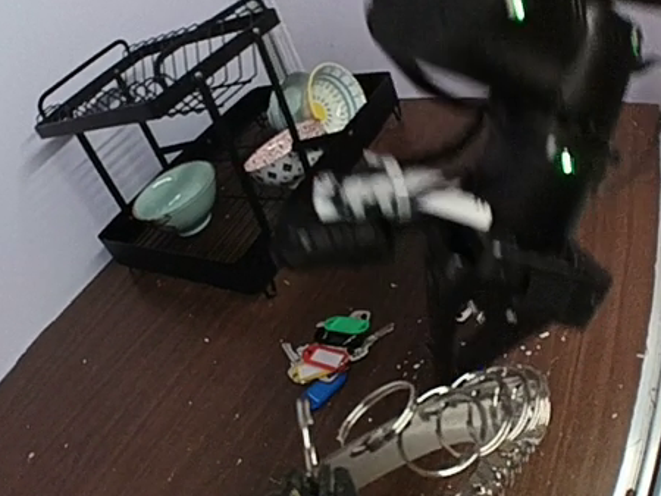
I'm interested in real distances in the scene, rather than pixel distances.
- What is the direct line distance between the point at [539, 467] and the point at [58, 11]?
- 77.7 centimetres
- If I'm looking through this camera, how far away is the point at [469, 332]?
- 24.4 centimetres
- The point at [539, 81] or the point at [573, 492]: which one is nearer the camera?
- the point at [539, 81]
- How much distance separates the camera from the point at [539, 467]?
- 30.7 centimetres
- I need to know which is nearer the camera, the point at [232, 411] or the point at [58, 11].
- the point at [232, 411]
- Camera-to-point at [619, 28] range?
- 16.2 centimetres
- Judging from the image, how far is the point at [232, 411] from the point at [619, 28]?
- 41.4 centimetres
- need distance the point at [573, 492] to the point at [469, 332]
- 16.3 centimetres
